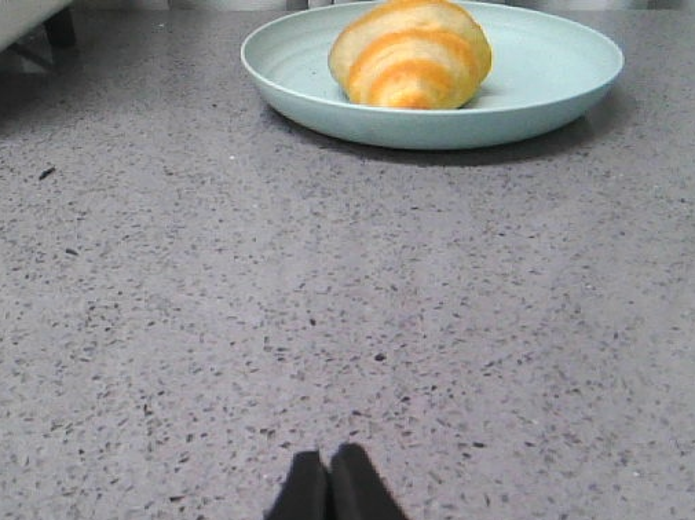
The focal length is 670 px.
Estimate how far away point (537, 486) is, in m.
0.169
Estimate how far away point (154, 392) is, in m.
0.196
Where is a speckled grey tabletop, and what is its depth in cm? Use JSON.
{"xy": [94, 344], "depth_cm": 21.3}
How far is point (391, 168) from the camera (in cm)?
31.2
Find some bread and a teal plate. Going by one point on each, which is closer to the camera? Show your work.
Bread: at (410, 52), depth ≈ 32.4 cm
Teal plate: at (547, 76), depth ≈ 38.7 cm
Comparison: 32.4 < 38.7
Answer: bread
